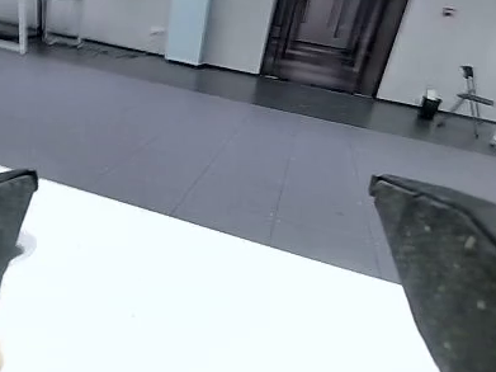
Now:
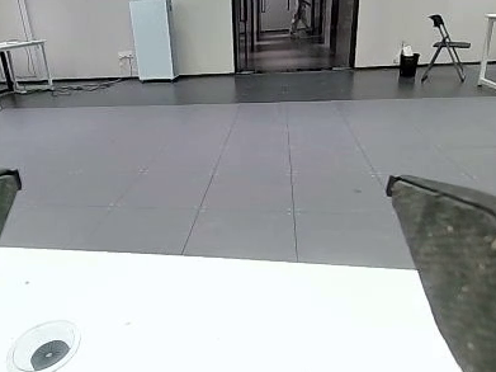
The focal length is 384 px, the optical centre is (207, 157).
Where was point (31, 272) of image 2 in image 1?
hidden
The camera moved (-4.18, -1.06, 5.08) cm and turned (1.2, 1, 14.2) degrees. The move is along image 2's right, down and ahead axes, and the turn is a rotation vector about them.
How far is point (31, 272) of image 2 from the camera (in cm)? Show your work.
In image 1: hidden, so can't triangulate
Estimated depth: about 40.7 cm
